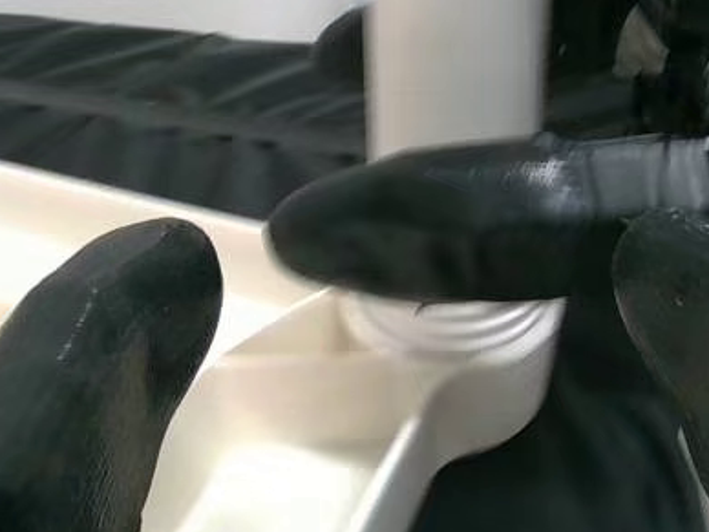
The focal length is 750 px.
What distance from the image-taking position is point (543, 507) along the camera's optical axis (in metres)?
0.173

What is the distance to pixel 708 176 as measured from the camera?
11.2cm

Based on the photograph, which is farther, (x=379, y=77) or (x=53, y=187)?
(x=53, y=187)

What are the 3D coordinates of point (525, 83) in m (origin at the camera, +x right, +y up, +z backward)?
(0.032, 0.035, -0.139)

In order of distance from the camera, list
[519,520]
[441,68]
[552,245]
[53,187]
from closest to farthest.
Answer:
1. [552,245]
2. [441,68]
3. [519,520]
4. [53,187]

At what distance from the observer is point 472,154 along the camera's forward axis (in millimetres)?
113

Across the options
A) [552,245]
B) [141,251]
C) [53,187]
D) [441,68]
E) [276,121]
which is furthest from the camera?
[276,121]

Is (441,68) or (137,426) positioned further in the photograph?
(441,68)

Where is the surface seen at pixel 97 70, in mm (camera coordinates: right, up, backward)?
(-136, 103, -385)

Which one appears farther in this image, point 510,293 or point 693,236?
point 510,293

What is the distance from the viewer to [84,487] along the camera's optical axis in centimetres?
6.5

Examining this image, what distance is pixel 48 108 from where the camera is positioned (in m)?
0.350

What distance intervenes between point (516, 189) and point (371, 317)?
0.065 meters

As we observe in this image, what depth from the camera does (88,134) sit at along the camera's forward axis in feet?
1.076

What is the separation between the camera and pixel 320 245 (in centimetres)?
12.7

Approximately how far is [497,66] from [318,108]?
0.210 m

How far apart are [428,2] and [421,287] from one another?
5.0 cm

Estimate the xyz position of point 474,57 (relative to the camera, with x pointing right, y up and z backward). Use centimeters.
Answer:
(2.1, 3.7, -13.1)

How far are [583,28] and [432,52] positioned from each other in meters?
0.047

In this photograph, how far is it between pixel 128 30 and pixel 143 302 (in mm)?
400

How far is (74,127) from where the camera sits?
33.3 cm

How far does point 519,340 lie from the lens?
16.7cm
